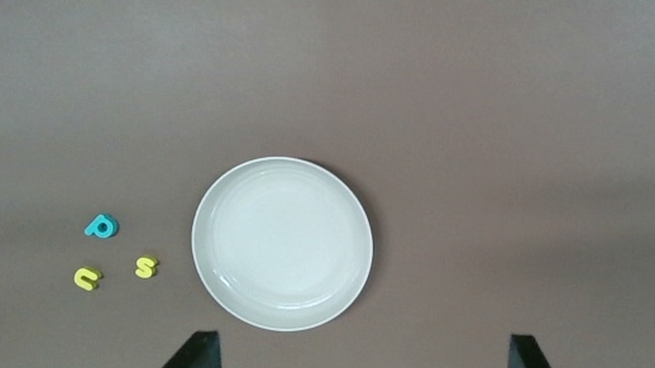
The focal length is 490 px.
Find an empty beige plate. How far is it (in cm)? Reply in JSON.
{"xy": [283, 243], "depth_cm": 55.2}
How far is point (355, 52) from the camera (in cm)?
52.1
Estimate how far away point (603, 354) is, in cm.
57.0
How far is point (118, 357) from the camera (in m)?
0.585
